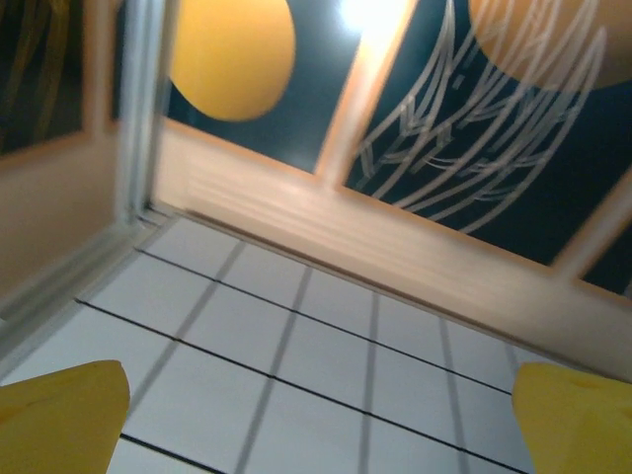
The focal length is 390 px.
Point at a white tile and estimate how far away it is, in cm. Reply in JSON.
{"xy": [308, 434], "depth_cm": 34.2}
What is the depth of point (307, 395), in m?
0.375
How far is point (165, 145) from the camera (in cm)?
54.3
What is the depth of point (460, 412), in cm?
41.8
